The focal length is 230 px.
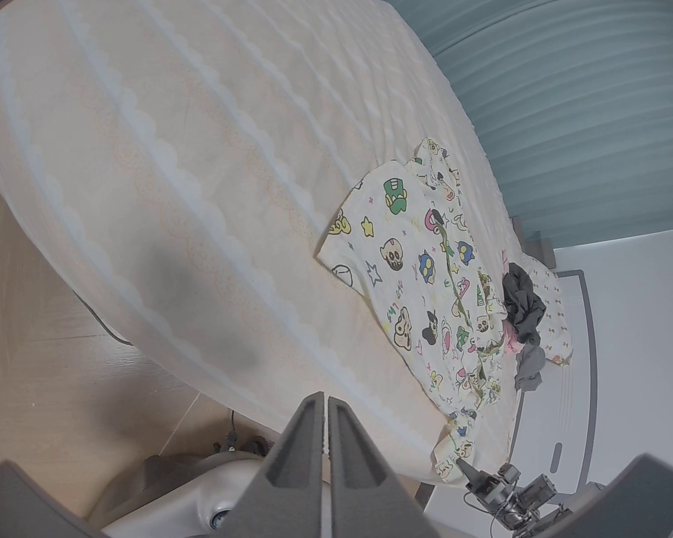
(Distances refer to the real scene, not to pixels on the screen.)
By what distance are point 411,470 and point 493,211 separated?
960 mm

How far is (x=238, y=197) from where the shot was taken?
15.6 centimetres

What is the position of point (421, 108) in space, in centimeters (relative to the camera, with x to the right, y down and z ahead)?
(21.0, -39.1, 47.8)

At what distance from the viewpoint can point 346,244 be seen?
21.0cm

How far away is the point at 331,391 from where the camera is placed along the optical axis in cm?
18.8

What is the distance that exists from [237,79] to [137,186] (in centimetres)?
13.9

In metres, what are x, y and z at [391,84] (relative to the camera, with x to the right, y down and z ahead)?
(0.112, -0.367, 0.381)

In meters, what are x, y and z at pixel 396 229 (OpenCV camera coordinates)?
(0.078, -0.051, 0.290)

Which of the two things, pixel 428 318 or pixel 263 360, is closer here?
pixel 263 360

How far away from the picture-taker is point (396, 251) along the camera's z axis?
0.277m

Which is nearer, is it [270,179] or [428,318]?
[270,179]

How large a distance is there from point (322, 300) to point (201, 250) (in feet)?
0.338

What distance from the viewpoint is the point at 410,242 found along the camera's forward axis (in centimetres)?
30.7

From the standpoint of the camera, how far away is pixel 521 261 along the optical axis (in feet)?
3.900

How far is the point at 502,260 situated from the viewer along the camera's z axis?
80.7 cm

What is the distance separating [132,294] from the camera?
113 mm

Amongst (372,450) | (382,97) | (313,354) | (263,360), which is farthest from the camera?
(382,97)

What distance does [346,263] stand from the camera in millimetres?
207

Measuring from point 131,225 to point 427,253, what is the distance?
34.1 centimetres

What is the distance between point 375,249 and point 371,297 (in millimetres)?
53

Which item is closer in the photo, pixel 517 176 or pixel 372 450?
pixel 372 450

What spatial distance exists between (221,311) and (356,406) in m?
0.159

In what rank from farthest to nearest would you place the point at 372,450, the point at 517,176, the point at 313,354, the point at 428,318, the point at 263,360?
the point at 517,176 → the point at 428,318 → the point at 313,354 → the point at 263,360 → the point at 372,450
